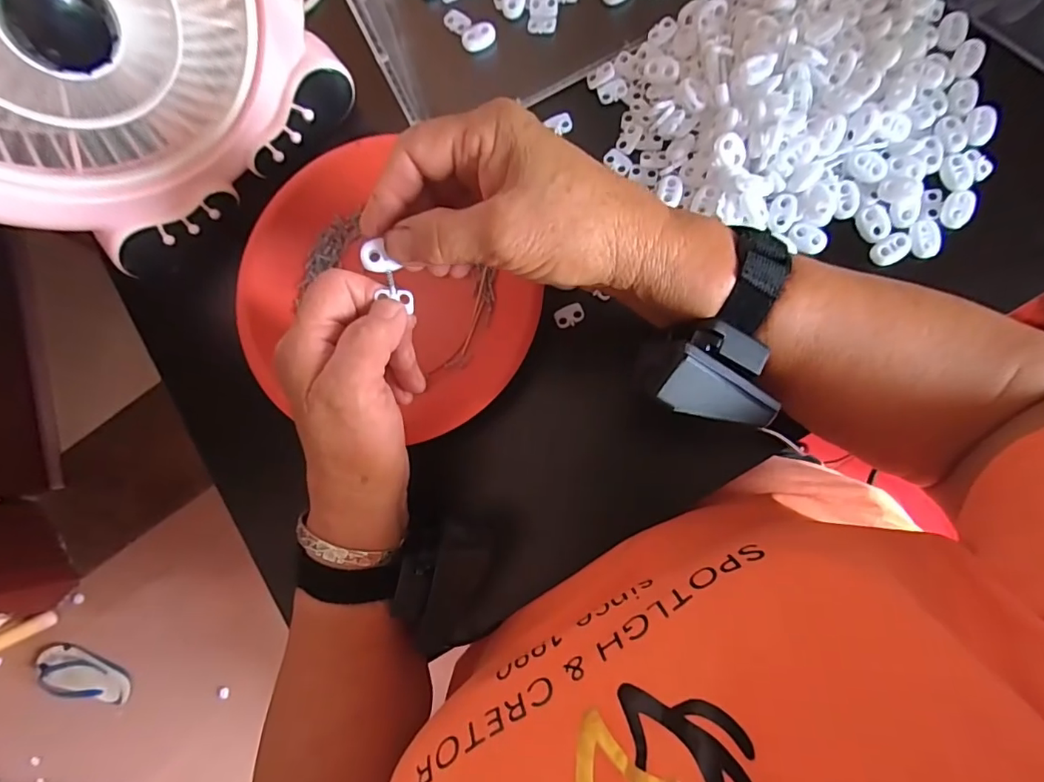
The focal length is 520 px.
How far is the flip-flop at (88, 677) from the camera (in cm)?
120.4
